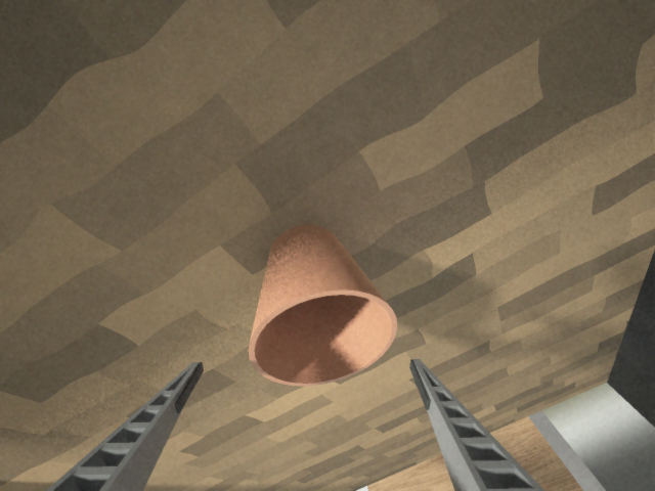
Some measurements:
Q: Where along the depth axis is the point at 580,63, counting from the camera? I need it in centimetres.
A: It's 16.8 centimetres away.
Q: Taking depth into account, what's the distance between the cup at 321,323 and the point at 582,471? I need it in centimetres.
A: Roughly 233.1 centimetres.
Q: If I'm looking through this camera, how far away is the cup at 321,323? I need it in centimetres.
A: 19.6 centimetres, roughly.
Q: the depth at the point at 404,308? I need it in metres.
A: About 0.276 metres from the camera.
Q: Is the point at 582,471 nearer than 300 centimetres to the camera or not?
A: Yep.
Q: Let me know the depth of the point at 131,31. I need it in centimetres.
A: Its depth is about 11.9 centimetres.
